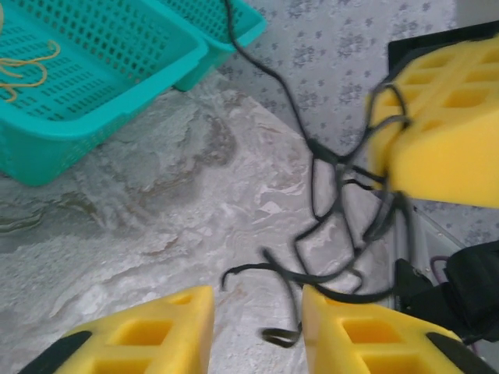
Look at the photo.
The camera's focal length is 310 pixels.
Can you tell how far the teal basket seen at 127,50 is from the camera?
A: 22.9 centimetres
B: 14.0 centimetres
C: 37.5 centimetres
C
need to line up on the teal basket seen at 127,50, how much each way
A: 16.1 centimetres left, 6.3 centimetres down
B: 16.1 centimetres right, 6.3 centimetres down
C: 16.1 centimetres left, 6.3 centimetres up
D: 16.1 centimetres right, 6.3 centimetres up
C
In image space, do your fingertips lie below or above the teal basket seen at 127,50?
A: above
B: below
B
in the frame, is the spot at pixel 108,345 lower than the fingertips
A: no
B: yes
B
